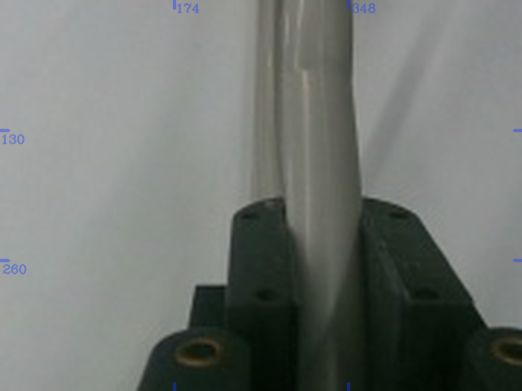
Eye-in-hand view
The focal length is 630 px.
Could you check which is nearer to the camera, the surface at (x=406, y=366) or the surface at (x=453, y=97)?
Out of the surface at (x=406, y=366) and the surface at (x=453, y=97), closest to the camera is the surface at (x=406, y=366).
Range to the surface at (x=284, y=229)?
From where the picture was taken, the surface at (x=284, y=229) is about 0.100 meters away.
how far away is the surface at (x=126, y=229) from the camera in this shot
In camera coordinates, the surface at (x=126, y=229) has a depth of 0.214 meters.
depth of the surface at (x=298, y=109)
The surface at (x=298, y=109) is at a depth of 0.118 meters.
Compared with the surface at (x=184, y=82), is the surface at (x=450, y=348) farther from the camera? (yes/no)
no
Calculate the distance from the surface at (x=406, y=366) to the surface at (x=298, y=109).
The vector from the surface at (x=406, y=366) to the surface at (x=298, y=109) has a length of 0.056 meters.
